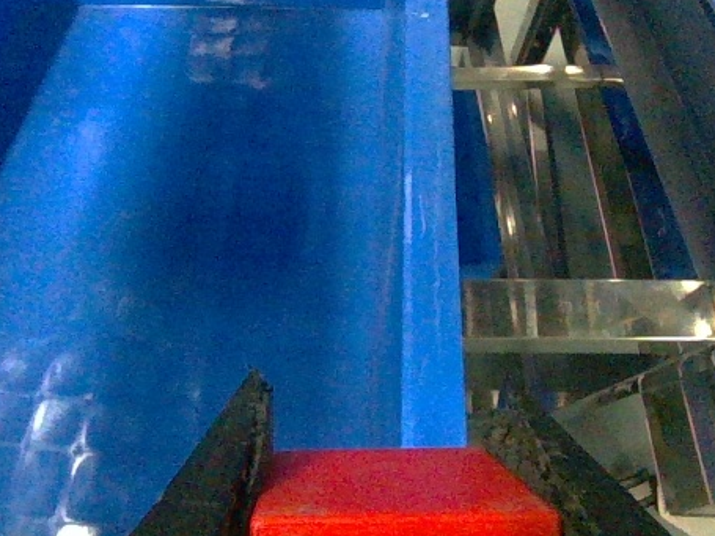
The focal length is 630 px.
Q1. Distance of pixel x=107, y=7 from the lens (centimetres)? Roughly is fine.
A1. Close to 52 centimetres.

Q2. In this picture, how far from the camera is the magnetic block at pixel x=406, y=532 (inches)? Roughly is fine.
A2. 3 inches, roughly.

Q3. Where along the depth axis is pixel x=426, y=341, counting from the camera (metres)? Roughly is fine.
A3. Roughly 0.18 metres from the viewpoint.

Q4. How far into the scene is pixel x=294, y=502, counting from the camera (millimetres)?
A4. I'd estimate 74 millimetres.

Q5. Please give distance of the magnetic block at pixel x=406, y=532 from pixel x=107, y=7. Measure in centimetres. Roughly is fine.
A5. Somewhere around 56 centimetres.

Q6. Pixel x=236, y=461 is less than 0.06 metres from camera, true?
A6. nope

